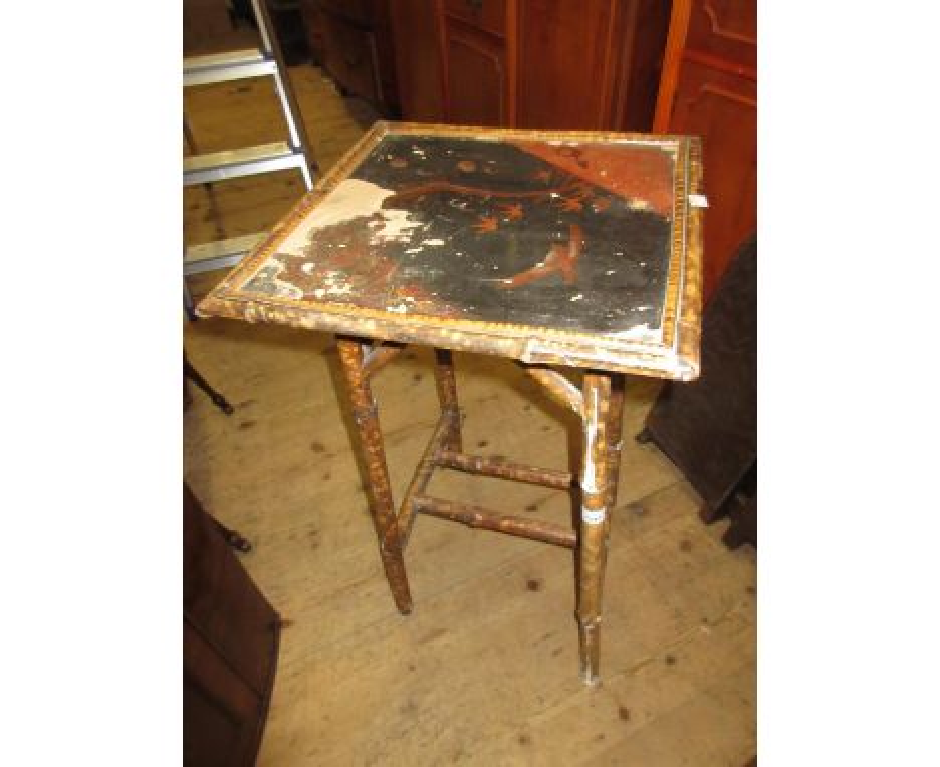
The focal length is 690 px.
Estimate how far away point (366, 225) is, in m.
1.03
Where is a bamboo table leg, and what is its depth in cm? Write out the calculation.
Position in the image: (595, 510)
Edges: (587, 683), (603, 374)
Apparent size = √((603 − 587)² + (683 − 374)²) = 309 px
True size ≈ 45.0 cm
Distance from the camera = focal length × true size ÷ apparent size = 690 × 45.0 ÷ 309 = 100.5 cm
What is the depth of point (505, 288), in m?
0.89
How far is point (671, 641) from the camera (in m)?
1.39
